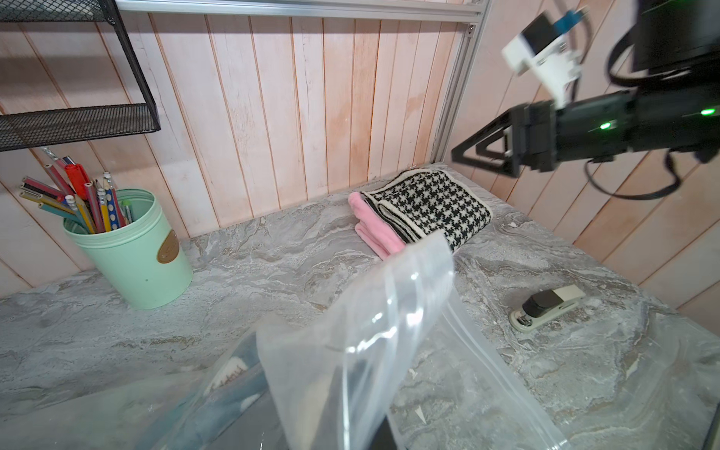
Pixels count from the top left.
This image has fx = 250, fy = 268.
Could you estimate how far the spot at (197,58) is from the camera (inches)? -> About 15.8in.
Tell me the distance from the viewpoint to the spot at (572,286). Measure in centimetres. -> Looks like 46.7cm.
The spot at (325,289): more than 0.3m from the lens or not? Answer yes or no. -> yes
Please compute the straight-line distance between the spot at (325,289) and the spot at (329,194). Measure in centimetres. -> Roughly 30.1cm in a straight line.
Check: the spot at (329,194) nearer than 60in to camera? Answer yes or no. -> yes
